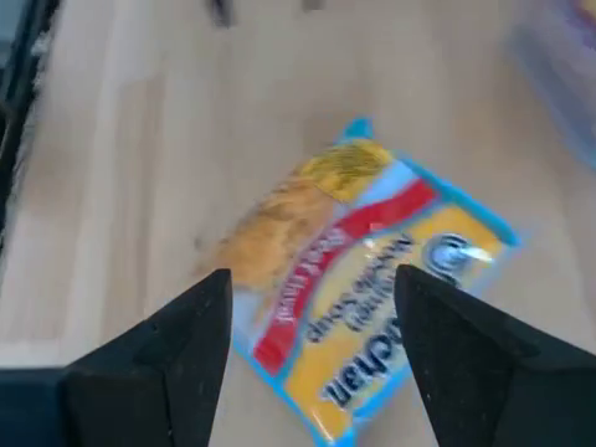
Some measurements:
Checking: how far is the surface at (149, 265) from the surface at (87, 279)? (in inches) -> 1.5 in.
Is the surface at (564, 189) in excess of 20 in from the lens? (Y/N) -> N.
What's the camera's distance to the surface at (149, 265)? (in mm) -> 231 mm.
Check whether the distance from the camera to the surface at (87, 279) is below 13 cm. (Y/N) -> N.
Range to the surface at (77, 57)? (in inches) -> 11.4 in.
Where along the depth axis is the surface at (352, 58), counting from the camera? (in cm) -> 27.7 cm.
